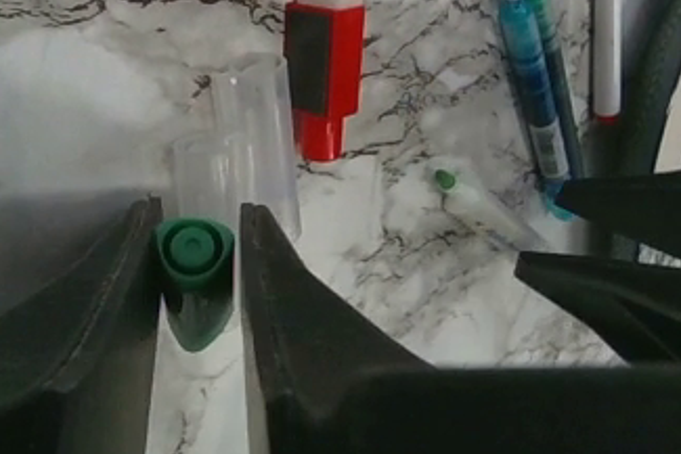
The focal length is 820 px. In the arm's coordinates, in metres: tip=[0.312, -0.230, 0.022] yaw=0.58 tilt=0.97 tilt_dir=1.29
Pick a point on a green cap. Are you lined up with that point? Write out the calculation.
Green cap: pixel (195, 252)
Going straight down, the gripper lands at: (163, 208)
Error right in the picture ≈ -0.010 m, ignoring height (the point only appears right of the landing spot because of the viewpoint)
Error up in the picture ≈ 0.001 m
Picture right, in the arm's axes = (cos(yaw), sin(yaw)) = (cos(0.58), sin(0.58)) = (0.836, 0.548)
Picture up, in the arm's axes = (-sin(yaw), cos(yaw)) = (-0.548, 0.836)
Move = error right · picture right + error up · picture up = -0.010 · (0.836, 0.548) + 0.001 · (-0.548, 0.836) = (-0.009, -0.005) m
New position = tip + move = (0.312, -0.230) + (-0.009, -0.005) = (0.303, -0.235) m
Length of the move = √((-0.009)² + (-0.005)²) = 0.010 m
Lined up (within 0.02 m)? 0.010 < 0.02, so yes
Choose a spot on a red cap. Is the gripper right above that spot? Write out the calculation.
Red cap: pixel (325, 72)
Going straight down, the gripper lands at: (163, 208)
Error right in the picture ≈ 0.034 m
Error up in the picture ≈ 0.022 m
Picture right, in the arm's axes = (cos(yaw), sin(yaw)) = (cos(0.58), sin(0.58)) = (0.836, 0.548)
Picture up, in the arm's axes = (-sin(yaw), cos(yaw)) = (-0.548, 0.836)
Move = error right · picture right + error up · picture up = 0.034 · (0.836, 0.548) + 0.022 · (-0.548, 0.836) = (0.016, 0.037) m
New position = tip + move = (0.312, -0.230) + (0.016, 0.037) = (0.328, -0.193) m
Length of the move = √(0.016² + 0.037²) = 0.040 m
Lined up (within 0.02 m)? 0.040 ≥ 0.02, so no
